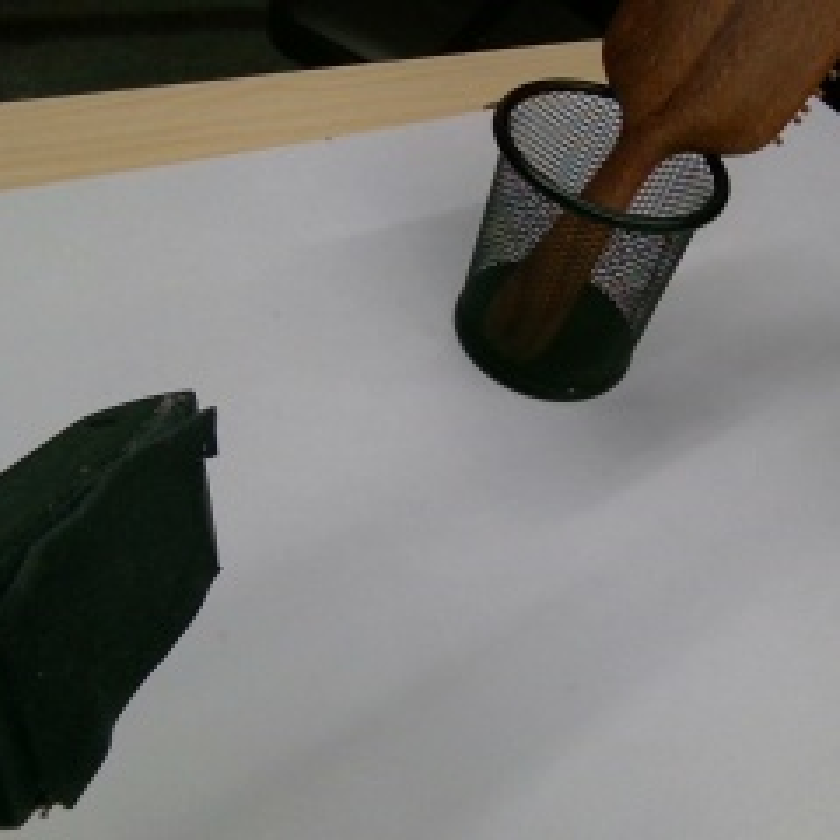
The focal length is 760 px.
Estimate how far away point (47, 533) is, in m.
0.063
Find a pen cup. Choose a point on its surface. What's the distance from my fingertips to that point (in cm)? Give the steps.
Where the fingertips would meet: pixel (597, 471), depth ≈ 11.4 cm
Pen cup: pixel (544, 229), depth ≈ 26.4 cm
Forward = object depth − fingertip depth = 26.4 − 11.4 = 15.0 cm
Right of the fingertips ≈ -0.6 cm
Down from the fingertips ≈ -7.4 cm
Distance = √(forward² + right² + down²) = √(15.0² + (-0.6)² + (-7.4)²) = 16.7 cm
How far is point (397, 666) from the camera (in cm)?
23.9
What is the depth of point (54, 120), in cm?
38.7
